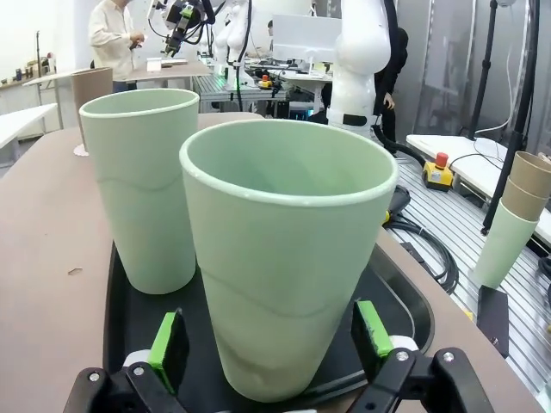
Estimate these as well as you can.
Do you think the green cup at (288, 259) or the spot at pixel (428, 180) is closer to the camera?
The green cup at (288, 259) is closer to the camera.
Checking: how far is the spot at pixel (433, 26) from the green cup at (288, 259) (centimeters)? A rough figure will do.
Approximately 321 cm.
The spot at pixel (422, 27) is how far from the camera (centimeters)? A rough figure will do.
237 cm or so.
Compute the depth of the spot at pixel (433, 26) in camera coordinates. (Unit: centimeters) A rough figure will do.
Looks like 228 cm.
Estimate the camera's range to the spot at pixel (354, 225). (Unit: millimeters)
It's 94 mm away.
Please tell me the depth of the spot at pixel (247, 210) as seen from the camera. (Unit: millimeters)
Somewhere near 89 mm.
